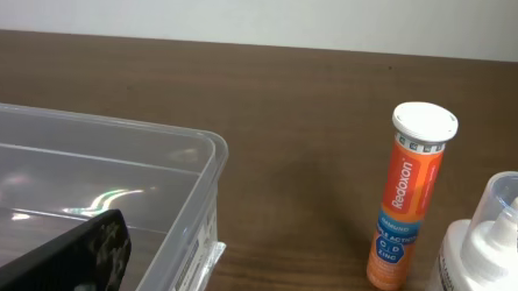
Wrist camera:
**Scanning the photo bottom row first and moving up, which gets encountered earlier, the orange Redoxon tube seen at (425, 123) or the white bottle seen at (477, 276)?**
The white bottle

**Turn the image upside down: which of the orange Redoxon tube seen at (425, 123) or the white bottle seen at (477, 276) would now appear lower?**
The orange Redoxon tube

